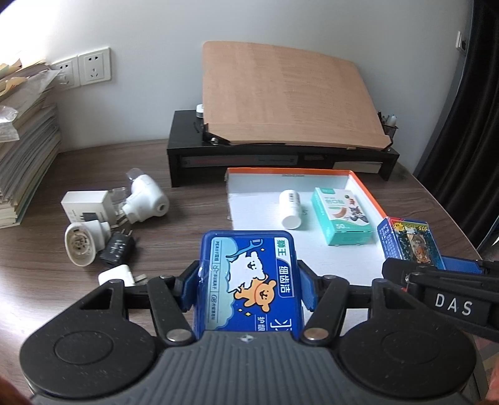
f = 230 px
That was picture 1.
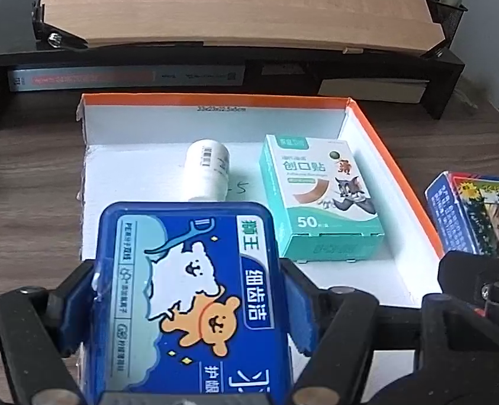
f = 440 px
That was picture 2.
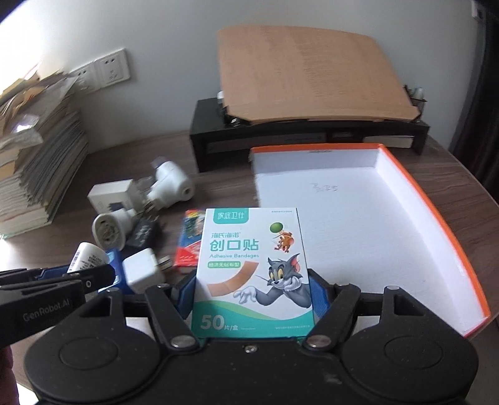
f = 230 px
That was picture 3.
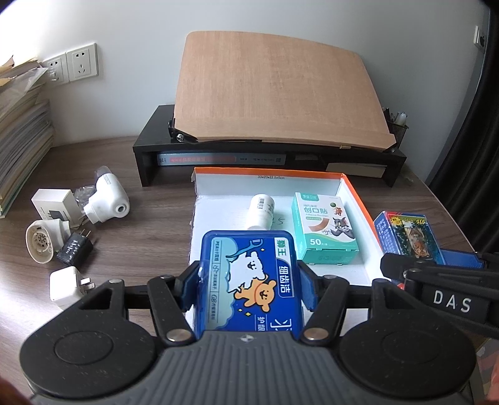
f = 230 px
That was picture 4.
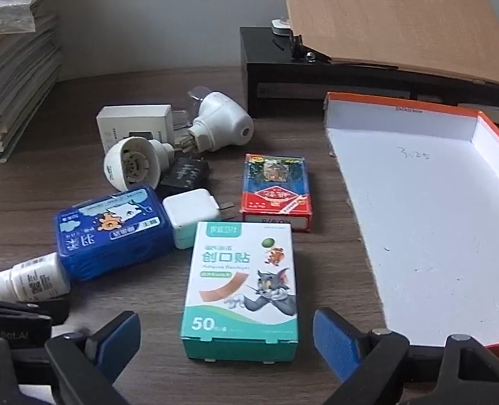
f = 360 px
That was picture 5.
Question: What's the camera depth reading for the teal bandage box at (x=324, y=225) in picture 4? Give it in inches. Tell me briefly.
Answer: 10.7 inches from the camera.

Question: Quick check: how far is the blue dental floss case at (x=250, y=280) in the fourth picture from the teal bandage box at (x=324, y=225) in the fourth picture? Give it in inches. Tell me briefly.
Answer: Around 7.0 inches.

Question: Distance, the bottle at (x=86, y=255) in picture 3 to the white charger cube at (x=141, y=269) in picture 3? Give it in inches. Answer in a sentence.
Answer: That's roughly 3.2 inches.

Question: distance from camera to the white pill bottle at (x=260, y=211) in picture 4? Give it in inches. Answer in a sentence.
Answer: Its depth is about 11.1 inches.

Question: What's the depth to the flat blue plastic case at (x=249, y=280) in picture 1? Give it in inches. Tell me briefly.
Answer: Depth: 4.7 inches.

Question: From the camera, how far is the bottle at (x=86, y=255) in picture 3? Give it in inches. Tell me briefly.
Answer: Depth: 6.0 inches.

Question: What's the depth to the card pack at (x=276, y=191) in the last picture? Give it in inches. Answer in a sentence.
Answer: I'd say 12.5 inches.

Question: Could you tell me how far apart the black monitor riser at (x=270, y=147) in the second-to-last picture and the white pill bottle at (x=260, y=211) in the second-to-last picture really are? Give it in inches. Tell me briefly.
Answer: Somewhere around 4.2 inches.

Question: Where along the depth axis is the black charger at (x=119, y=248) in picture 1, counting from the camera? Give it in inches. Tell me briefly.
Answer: Somewhere near 10.1 inches.

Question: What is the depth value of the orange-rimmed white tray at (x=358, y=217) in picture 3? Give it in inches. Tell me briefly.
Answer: Somewhere near 11.5 inches.

